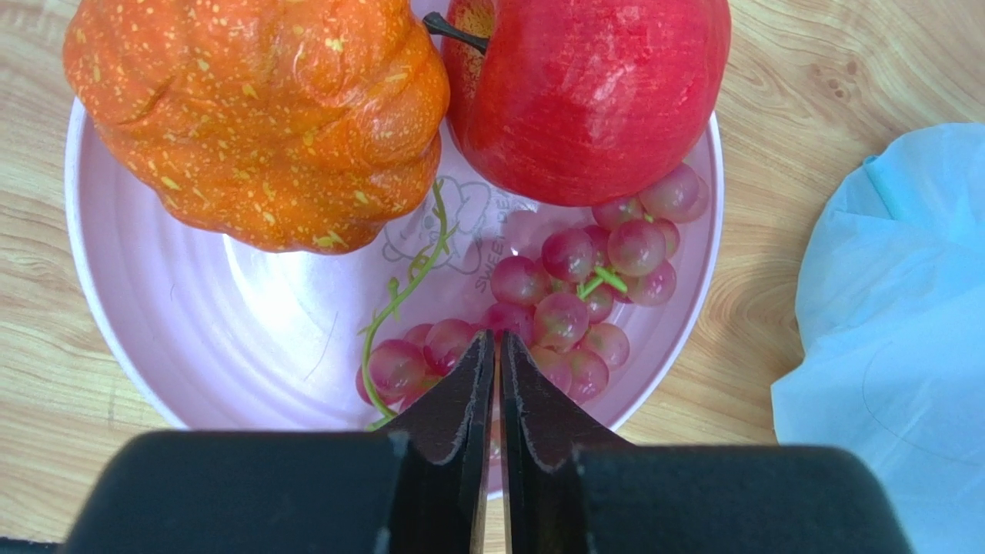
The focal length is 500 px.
sideways move to the pink plate at (151, 312): Left 105 millimeters.
forward reach from the fingertips to the red apple at (589, 92): 18 millimeters.
lateral correction for the red apple at (589, 92): Right 20 millimeters.
